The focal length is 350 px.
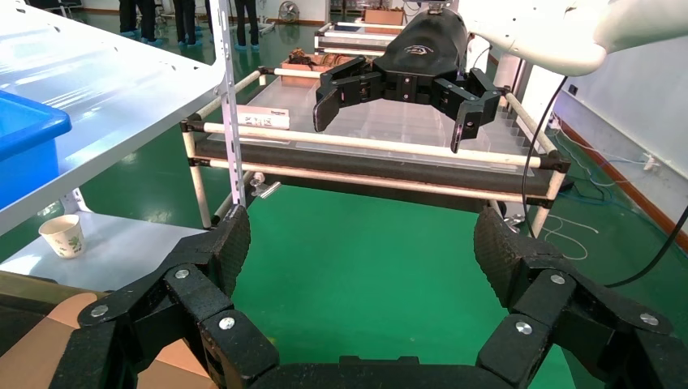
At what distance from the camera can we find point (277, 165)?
3.353 feet

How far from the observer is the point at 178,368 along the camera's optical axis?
0.40 metres

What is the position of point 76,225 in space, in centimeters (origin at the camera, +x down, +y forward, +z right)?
(5.8, 74.6, -57.2)

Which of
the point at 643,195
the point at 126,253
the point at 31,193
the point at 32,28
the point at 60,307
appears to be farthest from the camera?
the point at 643,195

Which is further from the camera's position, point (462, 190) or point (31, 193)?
point (462, 190)

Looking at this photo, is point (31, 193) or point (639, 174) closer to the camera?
point (31, 193)

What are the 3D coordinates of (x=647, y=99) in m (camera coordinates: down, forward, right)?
(-0.652, 2.287, 1.975)

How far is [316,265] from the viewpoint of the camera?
0.63 m

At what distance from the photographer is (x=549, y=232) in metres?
2.01

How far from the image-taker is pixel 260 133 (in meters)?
0.97

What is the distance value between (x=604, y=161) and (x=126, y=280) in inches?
121.27

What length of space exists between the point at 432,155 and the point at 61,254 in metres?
0.89

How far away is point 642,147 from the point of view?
2.27 m

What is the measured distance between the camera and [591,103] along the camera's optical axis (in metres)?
2.84

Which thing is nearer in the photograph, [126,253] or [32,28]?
[32,28]

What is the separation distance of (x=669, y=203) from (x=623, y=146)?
1.887 ft

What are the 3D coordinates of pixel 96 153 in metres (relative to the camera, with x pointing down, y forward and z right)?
(-0.047, 0.367, -0.260)

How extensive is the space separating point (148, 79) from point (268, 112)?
1.507 ft

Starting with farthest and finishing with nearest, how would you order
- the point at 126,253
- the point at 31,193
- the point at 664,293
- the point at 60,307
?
1. the point at 664,293
2. the point at 126,253
3. the point at 60,307
4. the point at 31,193

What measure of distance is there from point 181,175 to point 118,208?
1.380 feet

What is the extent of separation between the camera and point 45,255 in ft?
2.50

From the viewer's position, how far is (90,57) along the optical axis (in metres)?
0.58

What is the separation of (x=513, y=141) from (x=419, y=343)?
0.85 metres
